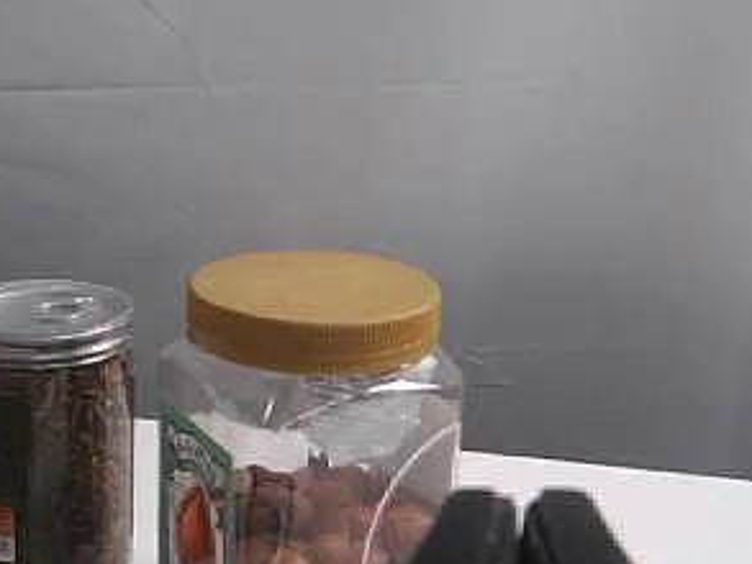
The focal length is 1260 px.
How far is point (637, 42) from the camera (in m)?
0.895
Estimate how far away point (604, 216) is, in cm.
93.7
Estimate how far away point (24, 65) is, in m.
0.929
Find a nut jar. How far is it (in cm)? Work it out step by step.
Location: (311, 393)
Edges: (160, 488), (450, 488)
Span in pixels = 450 - 160 = 290 px
Real span: about 11.1 cm
Distance = focal length * real span / span in pixels = 1260 * 11.1 / 290 = 48.2 cm
